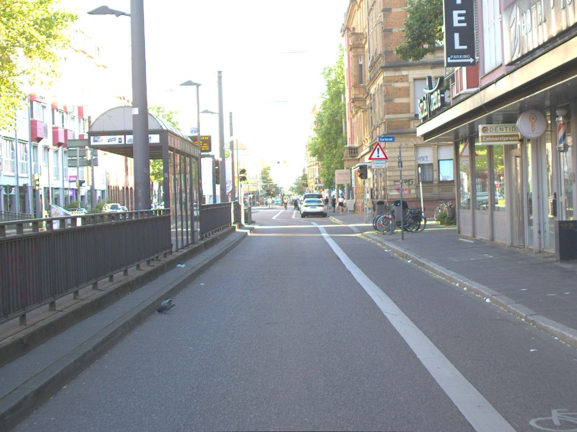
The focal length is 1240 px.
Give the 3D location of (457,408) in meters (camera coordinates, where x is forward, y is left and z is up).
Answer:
(8.89, -1.22, -1.37)

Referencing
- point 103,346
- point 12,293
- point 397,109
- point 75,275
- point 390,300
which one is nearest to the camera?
point 12,293

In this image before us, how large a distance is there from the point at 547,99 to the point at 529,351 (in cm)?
1326

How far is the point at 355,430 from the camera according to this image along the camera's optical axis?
26.7 feet

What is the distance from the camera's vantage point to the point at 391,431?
8043 millimetres

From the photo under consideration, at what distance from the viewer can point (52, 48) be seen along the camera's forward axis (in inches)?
2425

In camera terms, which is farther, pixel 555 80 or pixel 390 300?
pixel 555 80

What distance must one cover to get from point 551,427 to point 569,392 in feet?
4.89

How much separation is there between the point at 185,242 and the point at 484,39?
11398 millimetres

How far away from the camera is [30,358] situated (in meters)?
10.6

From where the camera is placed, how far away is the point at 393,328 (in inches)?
558

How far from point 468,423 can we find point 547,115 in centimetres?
1691

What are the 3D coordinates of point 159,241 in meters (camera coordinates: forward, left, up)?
(21.43, 2.24, -0.44)

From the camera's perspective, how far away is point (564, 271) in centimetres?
2141

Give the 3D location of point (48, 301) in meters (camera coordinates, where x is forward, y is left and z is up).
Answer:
(12.11, 2.35, -0.83)

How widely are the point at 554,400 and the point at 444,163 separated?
2336 inches

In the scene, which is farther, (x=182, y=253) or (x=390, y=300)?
(x=182, y=253)

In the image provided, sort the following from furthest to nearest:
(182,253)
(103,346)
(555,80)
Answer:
(182,253) > (555,80) > (103,346)

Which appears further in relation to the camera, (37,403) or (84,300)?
(84,300)

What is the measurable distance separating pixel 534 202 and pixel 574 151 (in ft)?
16.8

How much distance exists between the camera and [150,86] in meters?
22.8

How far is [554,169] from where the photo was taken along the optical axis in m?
25.9

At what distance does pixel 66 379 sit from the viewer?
971 cm
